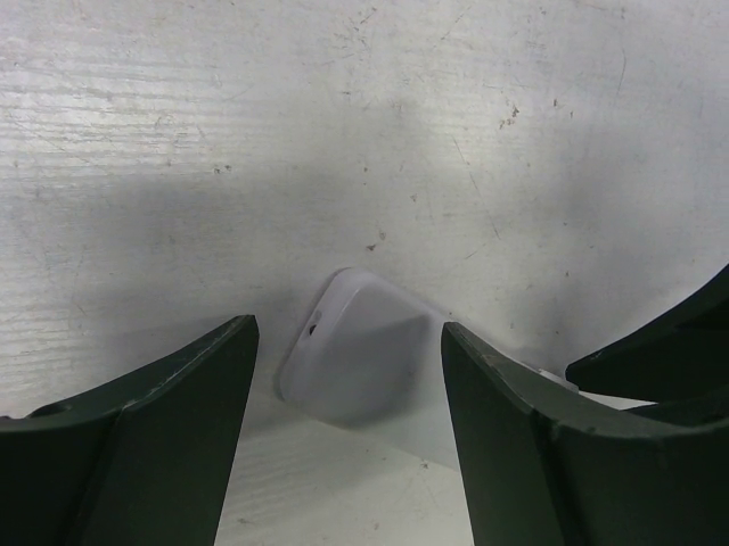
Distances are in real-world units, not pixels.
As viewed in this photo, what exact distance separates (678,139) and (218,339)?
0.254m

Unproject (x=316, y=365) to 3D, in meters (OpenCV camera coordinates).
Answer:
(-0.016, 0.030, 0.154)

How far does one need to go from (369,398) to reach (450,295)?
0.058 metres

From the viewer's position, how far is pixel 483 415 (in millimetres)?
96

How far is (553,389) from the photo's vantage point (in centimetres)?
8.8

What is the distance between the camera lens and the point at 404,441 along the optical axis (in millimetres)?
189

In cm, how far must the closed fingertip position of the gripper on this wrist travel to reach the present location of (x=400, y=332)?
2.0

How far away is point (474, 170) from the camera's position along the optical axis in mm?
181

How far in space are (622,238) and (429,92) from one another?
13.6 cm

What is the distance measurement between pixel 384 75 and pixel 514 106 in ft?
0.202

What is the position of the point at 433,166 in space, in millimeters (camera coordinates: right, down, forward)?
(28, -43, 173)

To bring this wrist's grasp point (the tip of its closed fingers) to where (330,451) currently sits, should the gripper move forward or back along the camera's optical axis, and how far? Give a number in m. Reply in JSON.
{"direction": "forward", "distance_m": 0.026}

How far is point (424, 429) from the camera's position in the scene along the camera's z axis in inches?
7.27

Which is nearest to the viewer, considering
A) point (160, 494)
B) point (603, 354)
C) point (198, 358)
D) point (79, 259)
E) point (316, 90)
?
point (160, 494)

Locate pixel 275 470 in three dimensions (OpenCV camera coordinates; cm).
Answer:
(-3.2, 7.2, 16.7)

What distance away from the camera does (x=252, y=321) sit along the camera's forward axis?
0.148m

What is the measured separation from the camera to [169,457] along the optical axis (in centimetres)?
8.6

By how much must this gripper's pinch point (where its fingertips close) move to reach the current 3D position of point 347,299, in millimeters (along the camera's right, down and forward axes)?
(0, -10, 8)

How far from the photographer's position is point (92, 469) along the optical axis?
62 millimetres

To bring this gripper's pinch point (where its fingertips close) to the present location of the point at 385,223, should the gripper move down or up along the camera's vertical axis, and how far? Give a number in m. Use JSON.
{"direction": "up", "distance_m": 0.038}

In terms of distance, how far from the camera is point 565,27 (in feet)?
0.620

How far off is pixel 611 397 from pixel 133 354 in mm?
242

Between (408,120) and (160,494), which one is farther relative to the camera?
(408,120)

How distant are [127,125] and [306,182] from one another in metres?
0.056

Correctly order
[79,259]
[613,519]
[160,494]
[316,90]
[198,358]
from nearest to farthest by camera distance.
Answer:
[613,519]
[160,494]
[198,358]
[79,259]
[316,90]

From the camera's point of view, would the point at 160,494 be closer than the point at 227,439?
Yes

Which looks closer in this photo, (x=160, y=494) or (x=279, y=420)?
(x=160, y=494)
